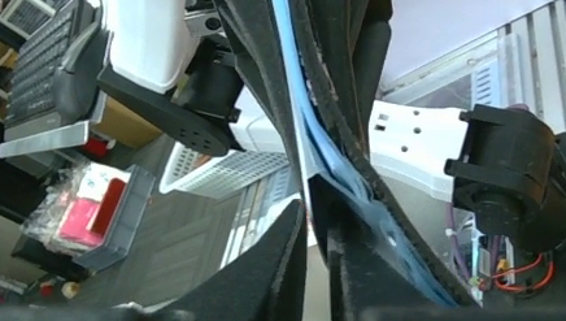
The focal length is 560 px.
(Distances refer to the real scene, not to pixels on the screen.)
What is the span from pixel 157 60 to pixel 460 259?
13.66 inches

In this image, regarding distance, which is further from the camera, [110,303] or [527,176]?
[110,303]

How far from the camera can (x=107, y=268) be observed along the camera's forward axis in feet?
12.160

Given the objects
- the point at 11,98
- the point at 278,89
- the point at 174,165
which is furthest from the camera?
the point at 174,165

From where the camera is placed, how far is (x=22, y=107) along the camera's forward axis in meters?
0.769

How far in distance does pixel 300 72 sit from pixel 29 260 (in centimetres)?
408.7

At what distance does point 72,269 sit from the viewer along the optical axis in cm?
387.7

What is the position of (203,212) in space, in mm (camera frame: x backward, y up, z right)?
(-3060, -274, -414)

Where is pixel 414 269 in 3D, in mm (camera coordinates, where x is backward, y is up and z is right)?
(-99, -20, 24)

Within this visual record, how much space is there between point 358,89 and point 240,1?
0.164ft

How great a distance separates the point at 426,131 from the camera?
17.03 inches

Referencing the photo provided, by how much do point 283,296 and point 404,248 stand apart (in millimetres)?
23

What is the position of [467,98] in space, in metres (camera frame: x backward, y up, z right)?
(-0.676, 0.078, 0.232)

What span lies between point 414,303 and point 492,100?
0.613m

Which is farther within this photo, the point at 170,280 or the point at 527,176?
the point at 170,280

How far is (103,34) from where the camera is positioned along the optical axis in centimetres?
56.8

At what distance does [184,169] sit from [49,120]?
1.266 feet

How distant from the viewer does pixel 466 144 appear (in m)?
0.419

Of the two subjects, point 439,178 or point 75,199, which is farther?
point 75,199

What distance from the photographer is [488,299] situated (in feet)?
1.664

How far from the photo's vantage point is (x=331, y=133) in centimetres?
10.3

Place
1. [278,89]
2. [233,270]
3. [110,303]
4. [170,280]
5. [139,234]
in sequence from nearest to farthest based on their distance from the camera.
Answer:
[233,270], [278,89], [170,280], [110,303], [139,234]

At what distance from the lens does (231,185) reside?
0.972 meters
